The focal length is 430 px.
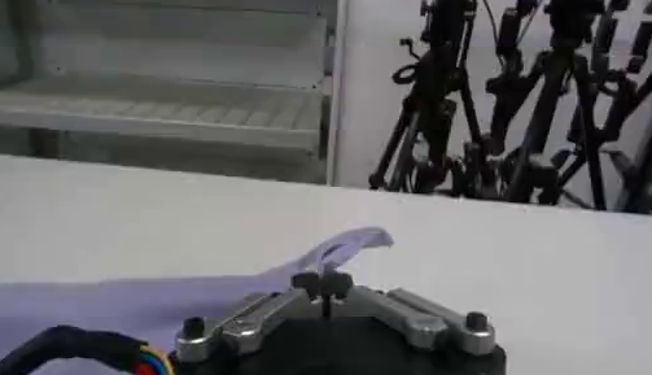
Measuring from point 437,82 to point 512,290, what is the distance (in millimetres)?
618

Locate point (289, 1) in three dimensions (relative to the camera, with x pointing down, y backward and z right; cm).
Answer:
(-49.8, -115.2, -9.9)

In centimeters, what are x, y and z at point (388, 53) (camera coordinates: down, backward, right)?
(-36.5, -118.5, 16.9)

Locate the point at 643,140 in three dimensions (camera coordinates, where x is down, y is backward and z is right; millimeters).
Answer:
(-123, -1153, 838)

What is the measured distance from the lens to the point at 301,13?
116.2 centimetres

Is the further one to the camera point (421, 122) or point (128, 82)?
point (128, 82)

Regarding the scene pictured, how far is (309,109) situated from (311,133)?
7.28 inches

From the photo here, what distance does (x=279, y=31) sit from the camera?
3.889 ft

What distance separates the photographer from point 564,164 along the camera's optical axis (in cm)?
114.7

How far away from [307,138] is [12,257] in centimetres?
60.7

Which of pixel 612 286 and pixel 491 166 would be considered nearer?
pixel 612 286

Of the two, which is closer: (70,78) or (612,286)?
(612,286)

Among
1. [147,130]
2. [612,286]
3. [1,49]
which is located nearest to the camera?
[612,286]

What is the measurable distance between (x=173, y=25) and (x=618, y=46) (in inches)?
47.21

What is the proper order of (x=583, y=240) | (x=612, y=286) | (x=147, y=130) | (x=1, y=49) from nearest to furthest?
(x=612, y=286)
(x=583, y=240)
(x=147, y=130)
(x=1, y=49)

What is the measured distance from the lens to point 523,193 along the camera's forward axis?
3.377 feet

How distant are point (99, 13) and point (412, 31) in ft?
2.925

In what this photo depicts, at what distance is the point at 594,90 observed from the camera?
1053 mm

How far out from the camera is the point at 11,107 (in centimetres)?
99.2

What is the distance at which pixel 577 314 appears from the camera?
0.353 metres

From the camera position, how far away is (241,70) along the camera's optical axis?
1238 millimetres

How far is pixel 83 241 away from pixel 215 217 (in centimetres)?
12.7

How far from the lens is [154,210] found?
0.457 m
